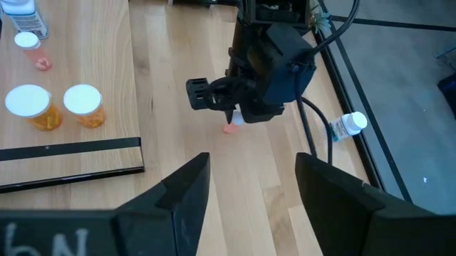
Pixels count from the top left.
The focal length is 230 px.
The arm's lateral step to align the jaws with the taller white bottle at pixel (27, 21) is 32 centimetres to the left.
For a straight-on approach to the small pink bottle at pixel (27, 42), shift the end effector 29 centimetres to the left and 5 centimetres up.
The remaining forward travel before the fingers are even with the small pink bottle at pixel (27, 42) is 24 centimetres.
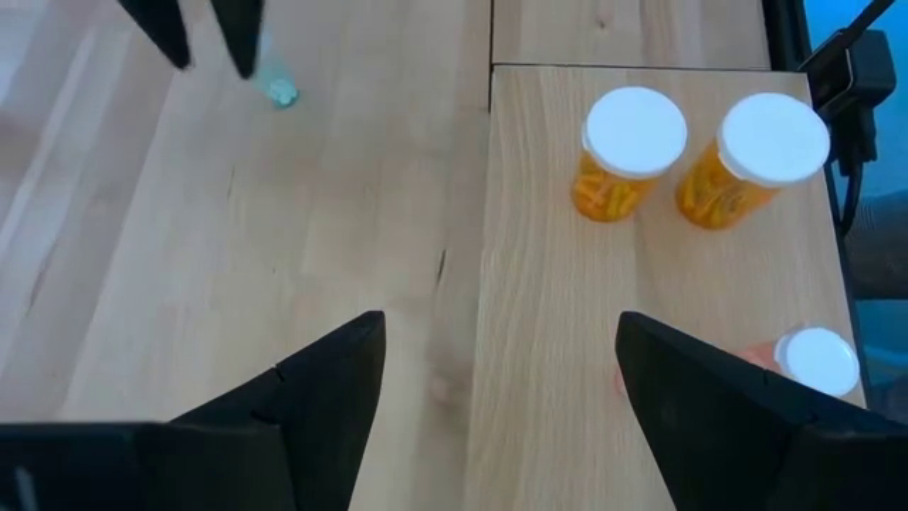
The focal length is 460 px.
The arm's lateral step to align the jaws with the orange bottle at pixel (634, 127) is 7 centimetres to the right.
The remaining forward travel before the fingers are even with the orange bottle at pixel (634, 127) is 12 centimetres.
